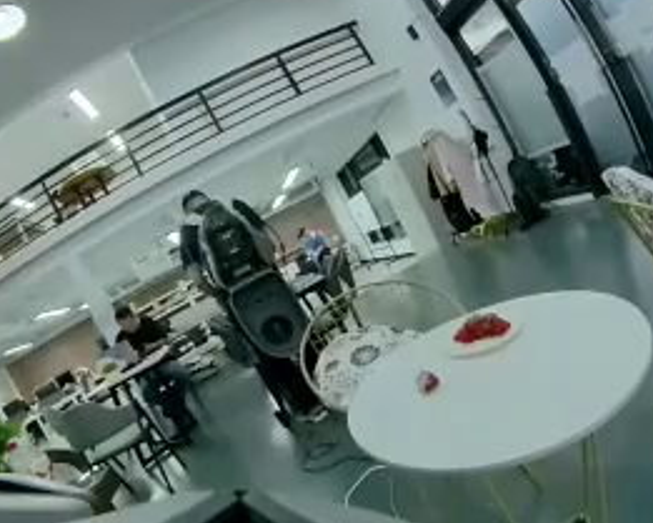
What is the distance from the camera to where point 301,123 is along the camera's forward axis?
5.291 meters

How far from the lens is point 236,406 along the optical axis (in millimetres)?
3150

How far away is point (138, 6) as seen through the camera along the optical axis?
14.224 ft

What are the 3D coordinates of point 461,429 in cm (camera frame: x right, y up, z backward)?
(18.2, -21.2, -46.3)

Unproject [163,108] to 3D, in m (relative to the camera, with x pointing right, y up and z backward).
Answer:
(-2.192, 2.210, -4.898)

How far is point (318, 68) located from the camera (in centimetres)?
539.6

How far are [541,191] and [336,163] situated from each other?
10.503 feet

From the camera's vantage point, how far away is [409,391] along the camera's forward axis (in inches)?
24.85

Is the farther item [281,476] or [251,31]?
[251,31]

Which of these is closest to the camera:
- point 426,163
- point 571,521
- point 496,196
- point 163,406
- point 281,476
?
point 571,521

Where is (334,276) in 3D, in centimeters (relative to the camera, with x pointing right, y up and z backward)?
(5.4, -10.1, -262.4)

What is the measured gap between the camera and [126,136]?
485.0cm

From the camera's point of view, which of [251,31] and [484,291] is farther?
[251,31]

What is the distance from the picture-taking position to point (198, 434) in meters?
2.852

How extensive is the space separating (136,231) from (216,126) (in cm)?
182.9

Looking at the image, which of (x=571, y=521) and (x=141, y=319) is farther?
(x=141, y=319)

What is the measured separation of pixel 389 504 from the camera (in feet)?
3.996

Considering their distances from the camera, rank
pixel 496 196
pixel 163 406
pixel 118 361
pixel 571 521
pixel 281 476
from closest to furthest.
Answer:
1. pixel 571 521
2. pixel 281 476
3. pixel 118 361
4. pixel 163 406
5. pixel 496 196

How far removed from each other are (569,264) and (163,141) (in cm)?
492.6

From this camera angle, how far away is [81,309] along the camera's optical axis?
15.078 ft

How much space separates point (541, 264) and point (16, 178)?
656.3cm

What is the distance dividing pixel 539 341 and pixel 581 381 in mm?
153

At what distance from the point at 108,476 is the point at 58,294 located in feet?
15.504
